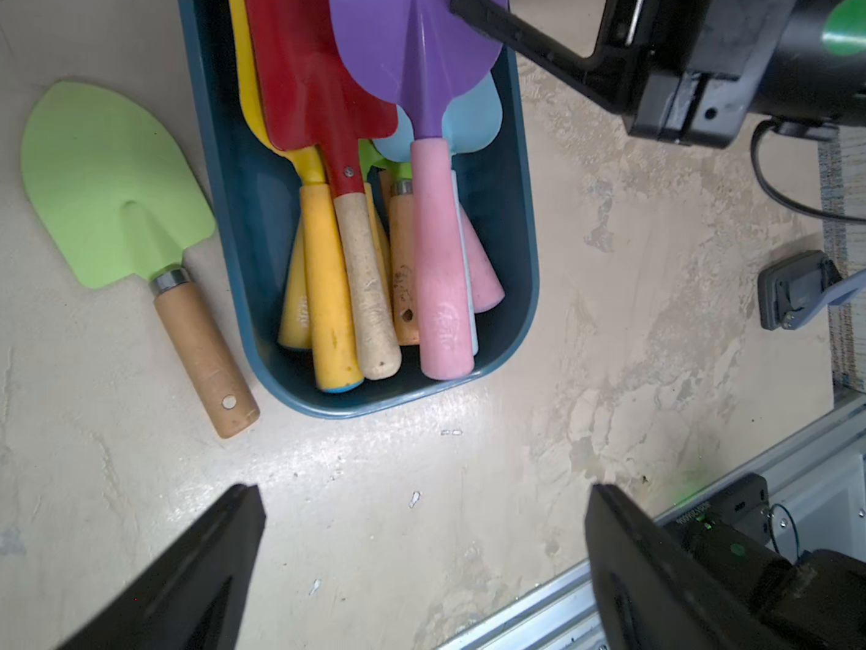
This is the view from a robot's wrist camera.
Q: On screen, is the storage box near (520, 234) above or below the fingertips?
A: Above
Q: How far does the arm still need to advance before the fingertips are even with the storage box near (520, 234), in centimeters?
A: 16 centimeters
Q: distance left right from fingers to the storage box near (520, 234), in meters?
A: Right by 0.06 meters
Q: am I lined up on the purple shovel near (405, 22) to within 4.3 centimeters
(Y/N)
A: N
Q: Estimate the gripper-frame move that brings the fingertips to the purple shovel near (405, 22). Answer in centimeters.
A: Left by 1 centimeter / up by 10 centimeters / forward by 13 centimeters
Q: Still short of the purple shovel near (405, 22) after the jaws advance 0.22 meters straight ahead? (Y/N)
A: N
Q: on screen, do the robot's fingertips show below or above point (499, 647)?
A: Above
